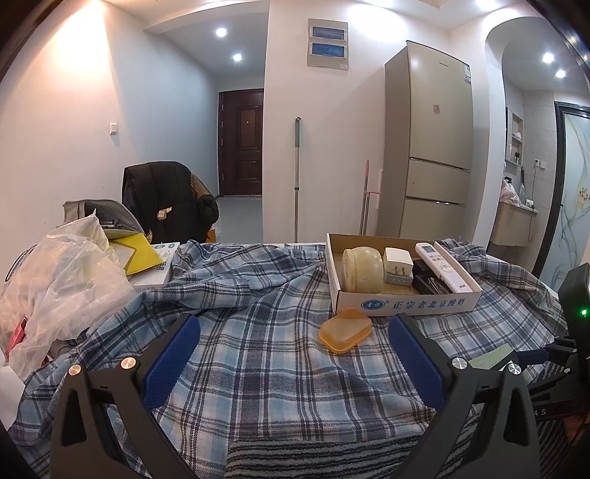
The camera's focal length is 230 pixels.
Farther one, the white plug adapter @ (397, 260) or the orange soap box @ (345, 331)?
the white plug adapter
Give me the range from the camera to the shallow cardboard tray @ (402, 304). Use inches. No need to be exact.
~10 in
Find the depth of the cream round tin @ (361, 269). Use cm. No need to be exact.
~27 cm
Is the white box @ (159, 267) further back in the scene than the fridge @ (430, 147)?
nope
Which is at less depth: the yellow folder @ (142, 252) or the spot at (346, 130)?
the yellow folder @ (142, 252)
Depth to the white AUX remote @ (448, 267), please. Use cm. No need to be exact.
~31 cm
